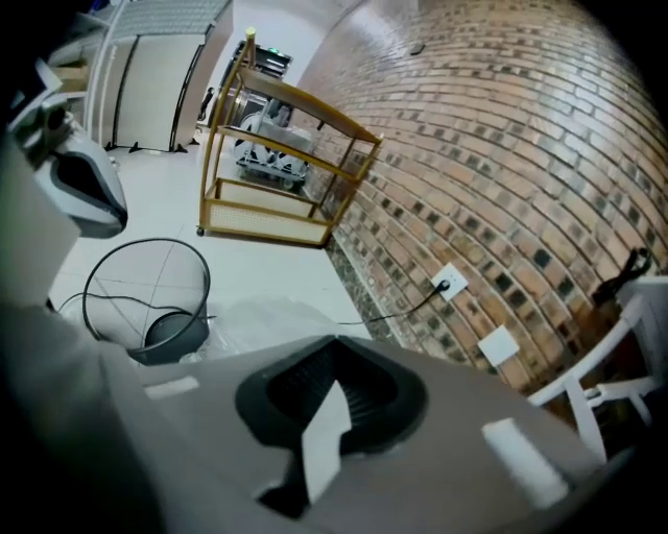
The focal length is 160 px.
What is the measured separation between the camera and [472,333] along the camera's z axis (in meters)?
0.349

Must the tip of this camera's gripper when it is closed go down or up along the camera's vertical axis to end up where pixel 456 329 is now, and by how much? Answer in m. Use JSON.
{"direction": "down", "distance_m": 0.153}

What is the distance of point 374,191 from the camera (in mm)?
705

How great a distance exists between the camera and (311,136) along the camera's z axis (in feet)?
3.939

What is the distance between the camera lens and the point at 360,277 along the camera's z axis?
72.1 centimetres

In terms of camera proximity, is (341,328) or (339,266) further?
(339,266)

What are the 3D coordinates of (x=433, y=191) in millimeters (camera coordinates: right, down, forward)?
(343, -246, 477)

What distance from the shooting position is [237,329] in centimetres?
41.5

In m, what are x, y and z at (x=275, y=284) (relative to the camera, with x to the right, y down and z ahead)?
(-0.249, 0.094, 0.615)

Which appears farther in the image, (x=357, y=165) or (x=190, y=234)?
(x=357, y=165)

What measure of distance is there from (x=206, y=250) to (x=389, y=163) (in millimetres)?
888

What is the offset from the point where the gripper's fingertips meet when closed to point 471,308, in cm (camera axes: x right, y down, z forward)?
(39.7, 8.3, 25.8)

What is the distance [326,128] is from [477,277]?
155.0 centimetres

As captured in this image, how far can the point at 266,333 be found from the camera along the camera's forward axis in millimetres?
452

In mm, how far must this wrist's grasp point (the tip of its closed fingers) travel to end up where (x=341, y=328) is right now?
544

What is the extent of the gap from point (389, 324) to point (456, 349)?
25.5 cm

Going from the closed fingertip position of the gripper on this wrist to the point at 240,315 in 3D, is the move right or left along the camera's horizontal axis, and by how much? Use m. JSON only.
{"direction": "left", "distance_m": 0.302}

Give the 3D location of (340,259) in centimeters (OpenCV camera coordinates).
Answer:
(2.5, -1.1, 84.3)

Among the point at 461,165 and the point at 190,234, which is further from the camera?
the point at 190,234

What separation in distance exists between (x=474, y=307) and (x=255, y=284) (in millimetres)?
739

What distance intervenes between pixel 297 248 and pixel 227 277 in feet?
1.364

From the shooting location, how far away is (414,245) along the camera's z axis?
53.2 centimetres

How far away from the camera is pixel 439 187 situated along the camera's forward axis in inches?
18.02

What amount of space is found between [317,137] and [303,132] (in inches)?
5.55

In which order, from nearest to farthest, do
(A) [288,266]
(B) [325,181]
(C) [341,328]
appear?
(C) [341,328] → (A) [288,266] → (B) [325,181]

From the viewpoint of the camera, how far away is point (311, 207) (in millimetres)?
1031

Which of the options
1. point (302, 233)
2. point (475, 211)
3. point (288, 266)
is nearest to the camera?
point (475, 211)
